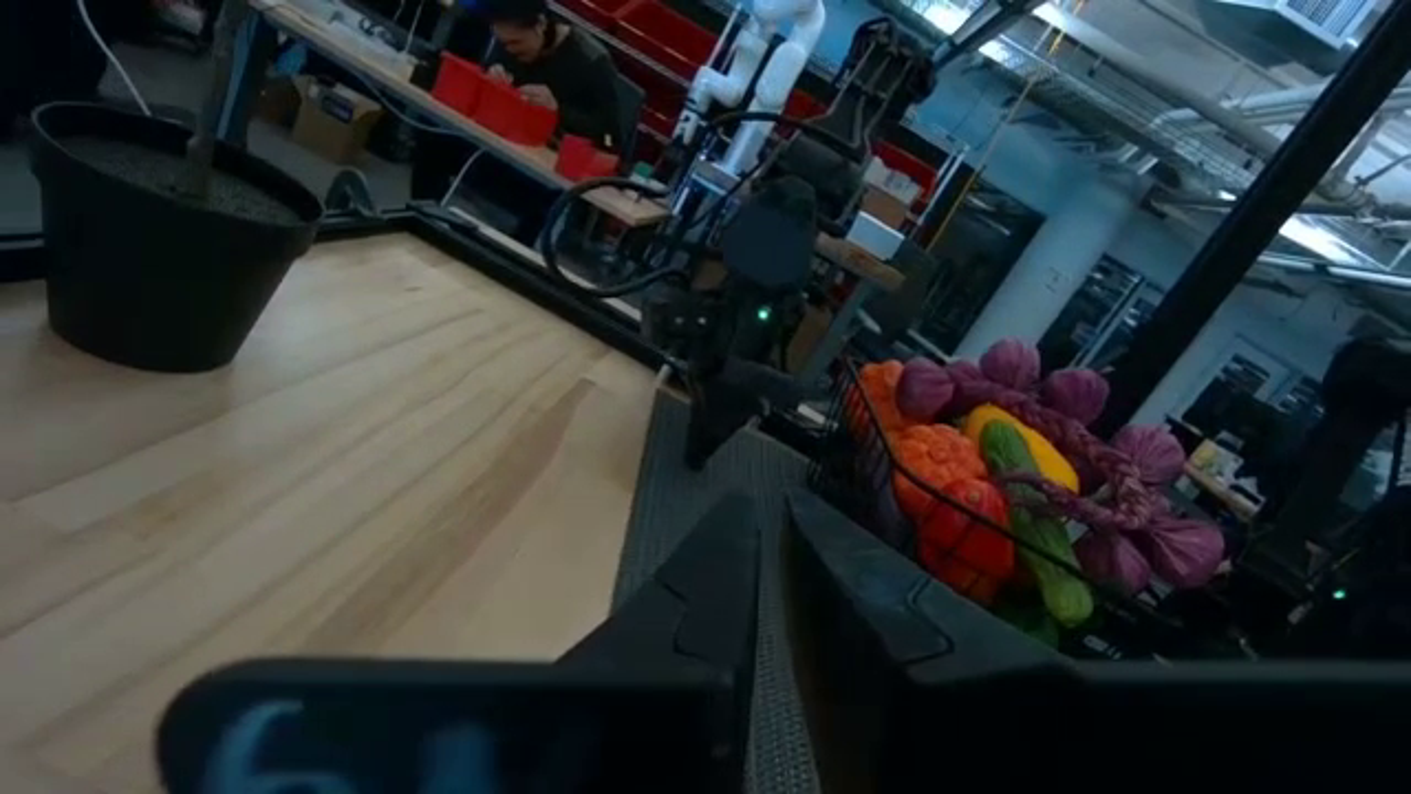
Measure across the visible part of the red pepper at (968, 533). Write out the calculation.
Actual size: about 6.1 cm
Edge pixels: (930, 512), (1012, 559)
Size in pixels = sqrt((1012 - 930)^2 + (559 - 512)^2) = 95 px
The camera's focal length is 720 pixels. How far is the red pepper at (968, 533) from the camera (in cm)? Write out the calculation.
Distance from the camera = focal length * actual size / size in pixels = 720 * 6.1 / 95 = 46.2 cm
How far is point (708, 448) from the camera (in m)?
0.600
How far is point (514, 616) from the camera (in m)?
0.342
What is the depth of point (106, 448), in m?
0.303
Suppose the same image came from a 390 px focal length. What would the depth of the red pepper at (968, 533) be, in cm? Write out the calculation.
Distance from the camera = focal length * actual size / size in pixels = 390 * 6.1 / 95 = 25.0 cm
